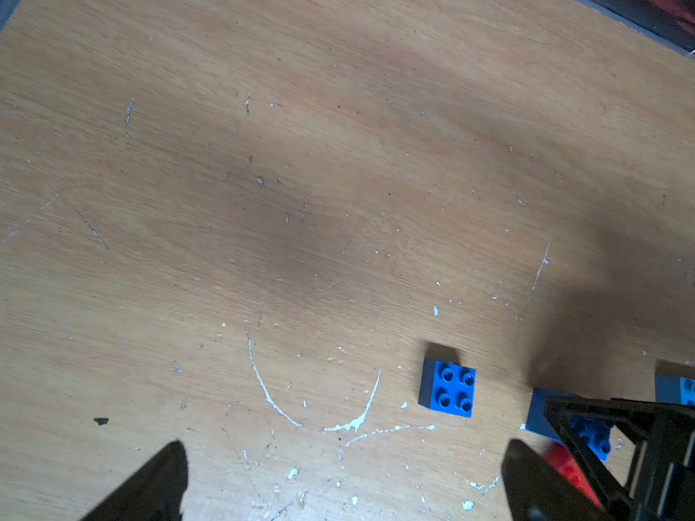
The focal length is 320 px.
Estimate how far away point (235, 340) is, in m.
0.225
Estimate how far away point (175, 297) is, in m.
0.223
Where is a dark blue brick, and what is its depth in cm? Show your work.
Location: (449, 380)
Endpoints: (421, 384), (474, 392)
Size in the image = sqrt((474 - 421)**2 + (392 - 384)**2) = 54 px
True size ~ 3.7 cm
Depth = focal length * true size / size in the image = 320 * 3.7 / 54 = 21.9 cm
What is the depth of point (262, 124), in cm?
25.7
